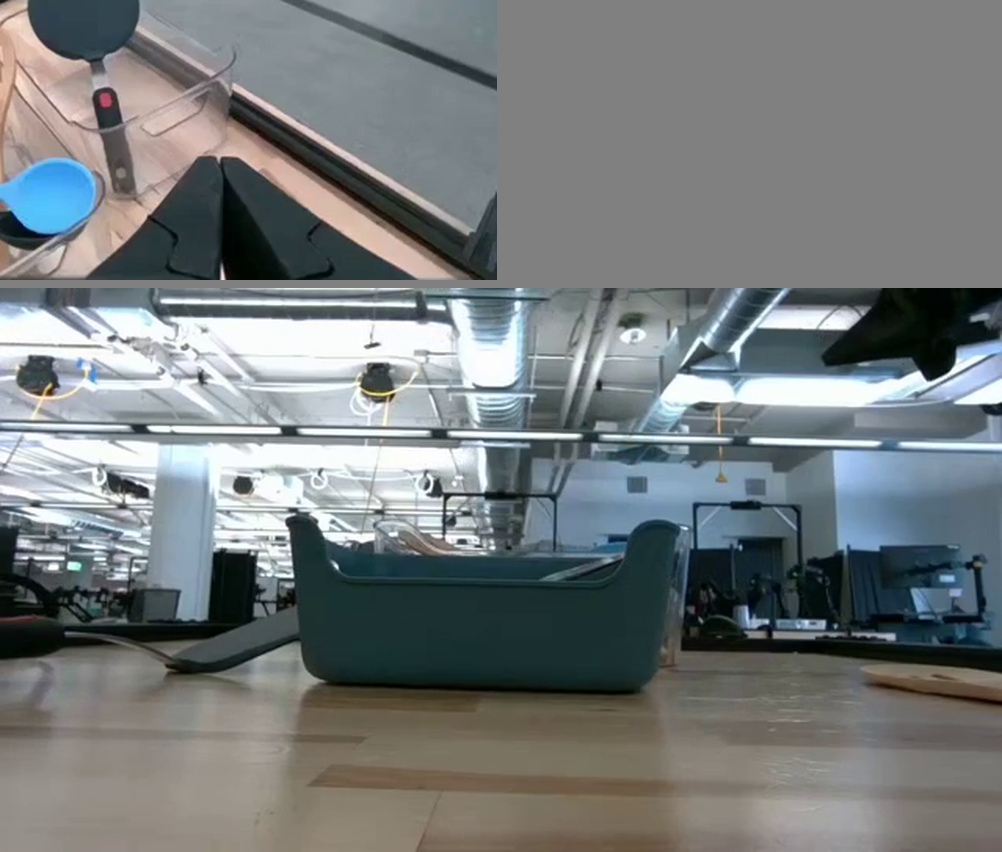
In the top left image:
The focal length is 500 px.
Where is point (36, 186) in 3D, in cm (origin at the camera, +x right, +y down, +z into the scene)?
(-16.3, 3.6, 37.1)

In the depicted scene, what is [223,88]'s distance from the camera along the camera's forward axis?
47.0 centimetres

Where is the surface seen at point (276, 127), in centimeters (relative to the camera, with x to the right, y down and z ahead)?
(2.7, -1.4, 54.2)

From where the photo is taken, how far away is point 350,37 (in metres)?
2.18

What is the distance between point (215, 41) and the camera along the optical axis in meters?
2.18

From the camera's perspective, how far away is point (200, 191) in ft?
0.28

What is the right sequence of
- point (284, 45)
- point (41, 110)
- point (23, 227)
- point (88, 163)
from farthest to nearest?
point (284, 45)
point (41, 110)
point (88, 163)
point (23, 227)

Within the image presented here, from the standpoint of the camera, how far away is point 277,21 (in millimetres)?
2282

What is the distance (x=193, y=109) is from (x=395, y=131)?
4.651ft

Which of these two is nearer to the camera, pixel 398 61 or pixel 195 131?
pixel 195 131

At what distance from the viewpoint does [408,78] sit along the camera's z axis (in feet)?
6.48

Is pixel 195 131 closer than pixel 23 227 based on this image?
No

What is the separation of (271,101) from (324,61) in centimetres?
33.1

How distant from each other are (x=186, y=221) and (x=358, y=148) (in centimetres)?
168.3

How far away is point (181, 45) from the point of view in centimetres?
61.5

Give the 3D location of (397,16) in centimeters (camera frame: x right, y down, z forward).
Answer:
(64.6, -55.1, 229.3)

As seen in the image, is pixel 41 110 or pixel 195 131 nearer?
pixel 195 131

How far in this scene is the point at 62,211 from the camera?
0.35 metres

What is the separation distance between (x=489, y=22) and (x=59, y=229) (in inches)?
89.59

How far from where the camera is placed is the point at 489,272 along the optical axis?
1.375 ft

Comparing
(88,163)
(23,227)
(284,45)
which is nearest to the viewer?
(23,227)

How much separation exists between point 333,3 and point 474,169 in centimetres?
106.4

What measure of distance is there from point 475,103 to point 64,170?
1.77 m
